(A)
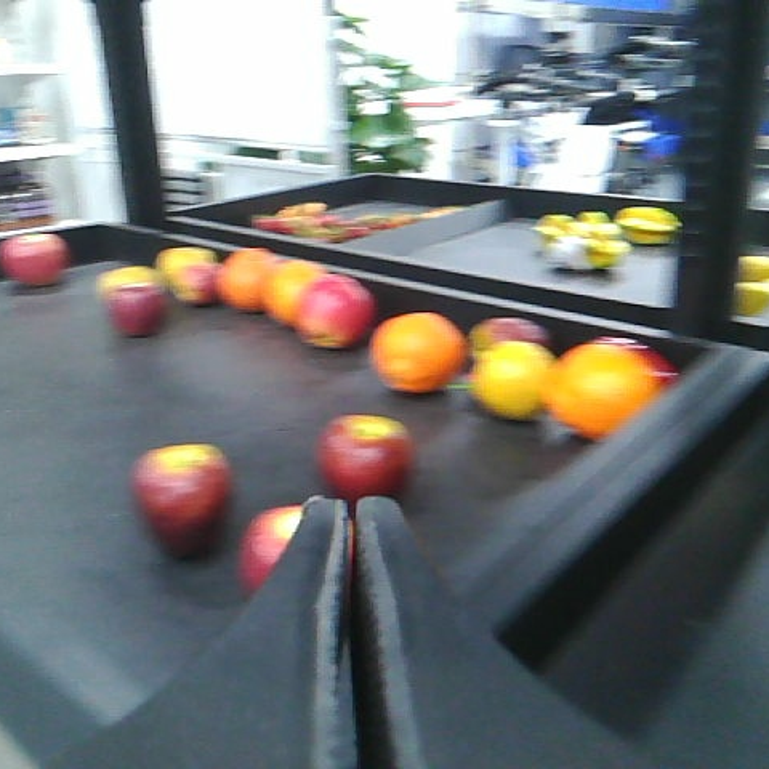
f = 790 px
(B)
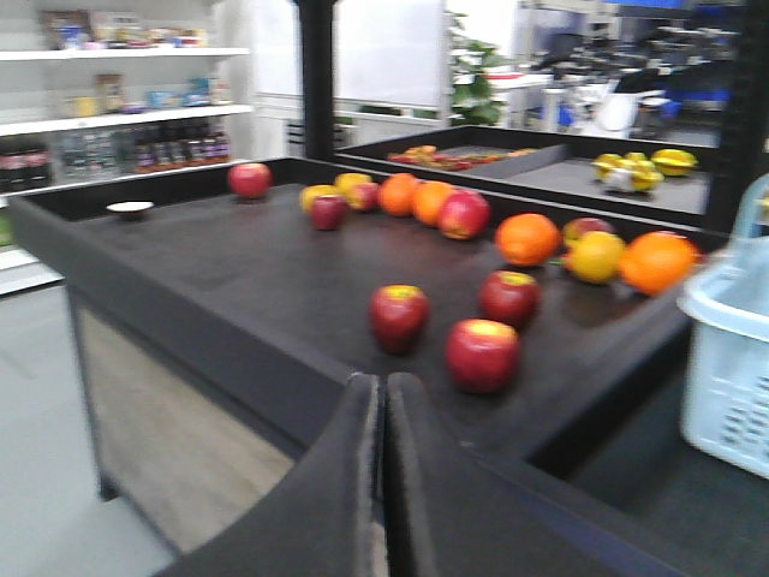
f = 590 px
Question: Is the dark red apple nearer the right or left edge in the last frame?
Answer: right

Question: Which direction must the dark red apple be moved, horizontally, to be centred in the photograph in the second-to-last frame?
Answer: right

